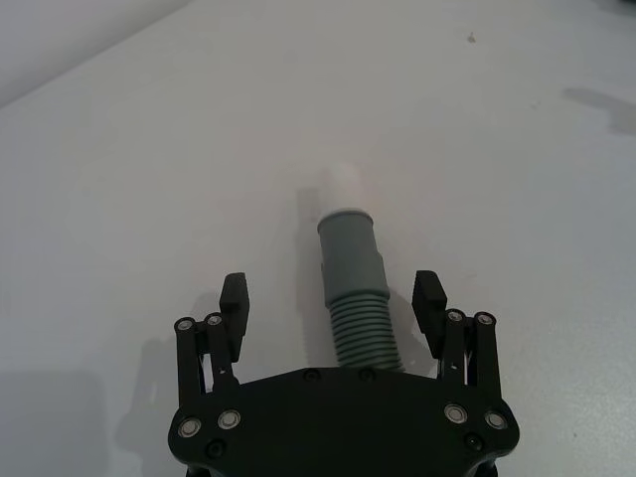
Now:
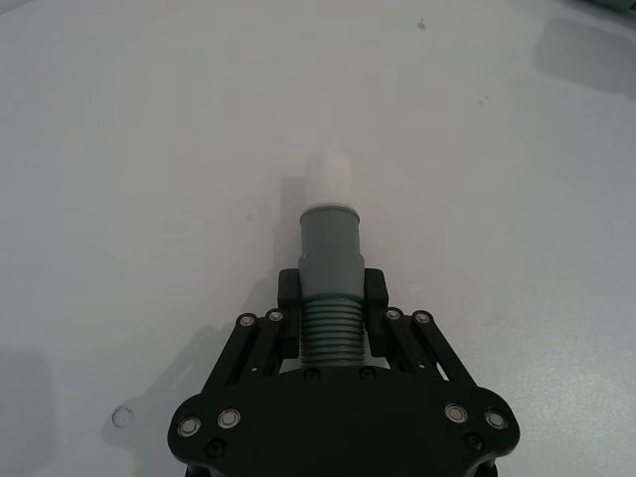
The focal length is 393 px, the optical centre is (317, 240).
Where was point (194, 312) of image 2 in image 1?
[264, 309]
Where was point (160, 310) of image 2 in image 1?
hidden
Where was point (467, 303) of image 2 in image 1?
[525, 302]
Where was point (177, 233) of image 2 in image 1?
[247, 238]
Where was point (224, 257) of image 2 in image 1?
[290, 260]
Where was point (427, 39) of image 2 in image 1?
[477, 53]
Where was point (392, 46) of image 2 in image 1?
[442, 62]
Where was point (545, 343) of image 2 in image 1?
[609, 342]
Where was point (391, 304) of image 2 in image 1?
[451, 305]
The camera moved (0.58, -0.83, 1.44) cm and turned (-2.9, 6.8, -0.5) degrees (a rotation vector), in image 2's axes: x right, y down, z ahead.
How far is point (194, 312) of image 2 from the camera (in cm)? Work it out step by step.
Match in image 1: (264, 309)
Lens distortion: small
With the camera's turn undone = (264, 309) rotated by (2.9, -6.8, 0.5) degrees = (216, 289)
Shift in y = 289 − 312 = -23 px
Pixels from centre = 289 − 240 = 49 px
Depth = (focal length × move down − pixels from centre × move ahead) / shift = (393 × (-0.83) − 49 × 1.44) / (-23) = (-326.19 − 70.56) / (-23) = -396.75 / (-23) = 17.2 cm
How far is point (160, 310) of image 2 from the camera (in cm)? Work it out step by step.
Match in image 1: hidden, so can't triangulate
Depth ≈ 17.1 cm
